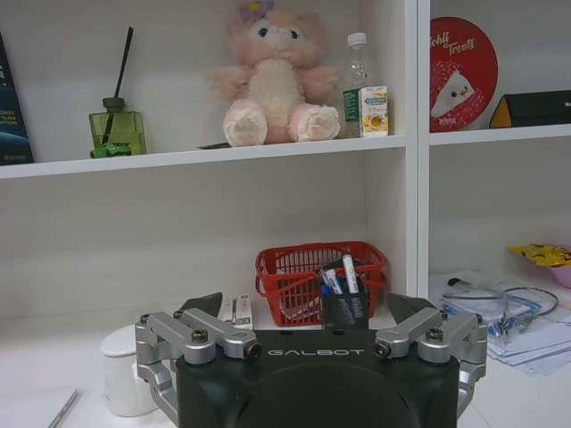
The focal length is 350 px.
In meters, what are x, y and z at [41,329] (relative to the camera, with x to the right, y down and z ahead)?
(-0.520, 0.233, 0.737)

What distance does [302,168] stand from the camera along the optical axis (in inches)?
30.40

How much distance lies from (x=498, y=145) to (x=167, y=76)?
73.8 centimetres

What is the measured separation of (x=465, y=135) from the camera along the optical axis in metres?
0.509

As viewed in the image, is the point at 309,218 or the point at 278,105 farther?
the point at 309,218

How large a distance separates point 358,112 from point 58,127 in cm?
60.8

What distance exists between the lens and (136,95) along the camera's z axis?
722 mm

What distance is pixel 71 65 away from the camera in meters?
0.700

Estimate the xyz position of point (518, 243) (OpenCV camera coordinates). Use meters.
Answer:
(0.558, 0.059, 0.841)

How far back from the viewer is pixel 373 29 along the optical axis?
635 mm

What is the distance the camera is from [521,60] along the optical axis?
756mm

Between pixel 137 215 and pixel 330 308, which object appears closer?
pixel 330 308

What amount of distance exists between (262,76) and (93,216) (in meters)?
0.476

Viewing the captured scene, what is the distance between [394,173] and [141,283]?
600mm

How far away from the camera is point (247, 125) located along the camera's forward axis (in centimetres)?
54.3

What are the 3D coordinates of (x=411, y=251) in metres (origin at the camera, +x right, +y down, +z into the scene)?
(0.204, 0.052, 0.575)

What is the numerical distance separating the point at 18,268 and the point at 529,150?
1.186 metres

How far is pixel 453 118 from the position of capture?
69.5 centimetres

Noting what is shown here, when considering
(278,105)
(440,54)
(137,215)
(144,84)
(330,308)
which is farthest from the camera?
(137,215)

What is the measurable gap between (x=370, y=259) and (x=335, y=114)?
12.89 inches

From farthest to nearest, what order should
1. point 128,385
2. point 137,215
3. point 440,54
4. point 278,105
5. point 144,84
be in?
point 137,215, point 144,84, point 440,54, point 278,105, point 128,385

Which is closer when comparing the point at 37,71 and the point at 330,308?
the point at 330,308

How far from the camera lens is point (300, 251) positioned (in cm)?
79.9
